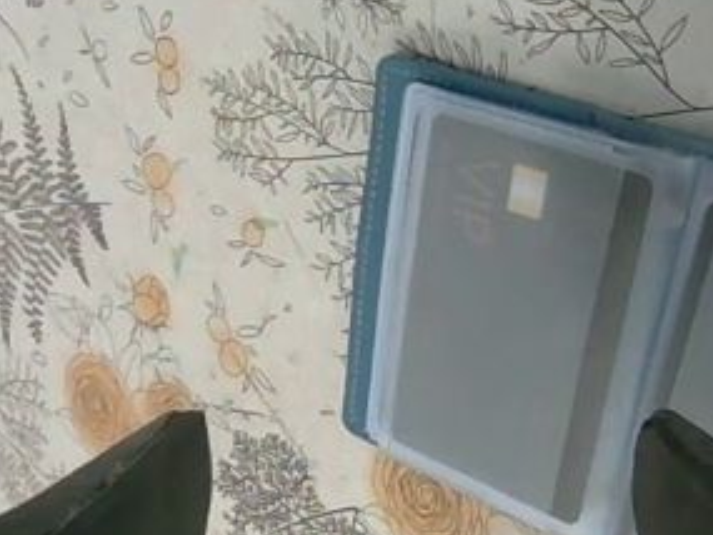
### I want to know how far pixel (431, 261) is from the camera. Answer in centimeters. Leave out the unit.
25.3

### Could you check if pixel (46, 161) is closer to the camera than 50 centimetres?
yes

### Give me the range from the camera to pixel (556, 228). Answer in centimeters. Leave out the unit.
22.9

